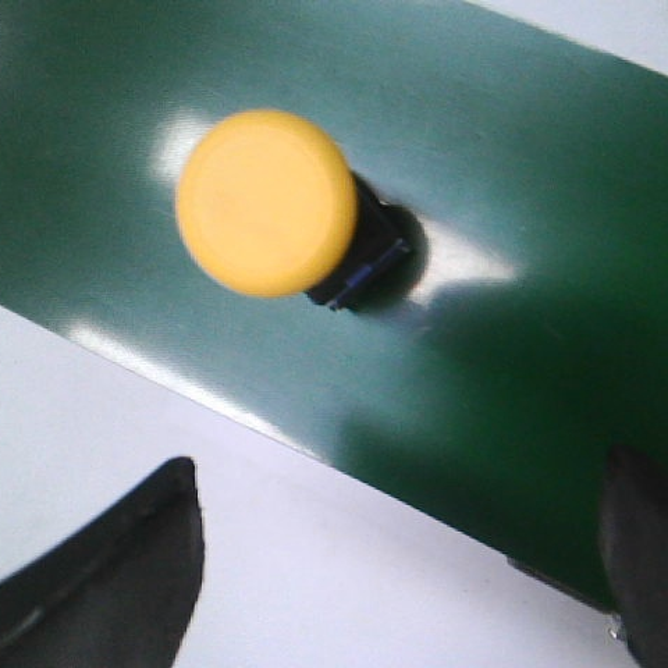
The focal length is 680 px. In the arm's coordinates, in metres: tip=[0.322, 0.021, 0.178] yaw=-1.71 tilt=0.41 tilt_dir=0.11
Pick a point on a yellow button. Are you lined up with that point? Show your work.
Yellow button: pixel (267, 187)
Spot straight below the gripper: (445, 433)
Gap right in the image ≈ -0.030 m
Gap up in the image ≈ 0.059 m
Image right, in the arm's axes = (cos(yaw), sin(yaw)) = (cos(-1.71), sin(-1.71)) = (-0.139, -0.990)
Image up, in the arm's axes = (-sin(yaw), cos(yaw)) = (0.990, -0.139)
Move = gap right × image right + gap up × image up = -0.030 × (-0.139, -0.990) + 0.059 × (0.990, -0.139) = (0.063, 0.021) m
New position = tip + move = (0.322, 0.021) + (0.063, 0.021) = (0.385, 0.042) m
Distance to move = √(0.063² + 0.021²) = 0.066 m
Lined up (within 0.02 m)? 0.066 ≥ 0.02, so no
